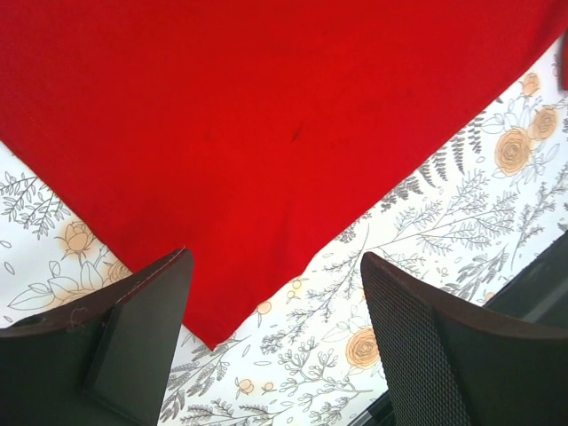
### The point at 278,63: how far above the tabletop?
0.0 cm

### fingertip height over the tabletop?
9.9 cm

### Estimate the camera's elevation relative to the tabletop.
23.6 cm

